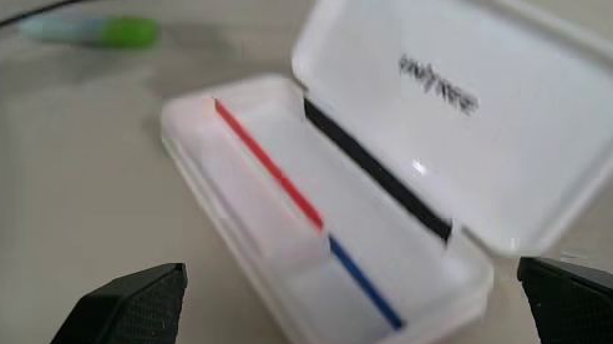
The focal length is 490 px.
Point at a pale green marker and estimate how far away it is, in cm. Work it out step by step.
Location: (115, 33)
Opposite edges: (20, 31), (158, 33)
Apparent size = √((158 - 20)² + (33 - 31)²) = 138 px
Physical size ≈ 12.0 cm
Distance from the camera = focal length · physical size / apparent size = 490 · 12.0 / 138 = 42.6 cm
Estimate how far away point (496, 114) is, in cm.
23.8
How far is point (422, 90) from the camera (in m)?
0.264
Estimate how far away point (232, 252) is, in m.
0.245
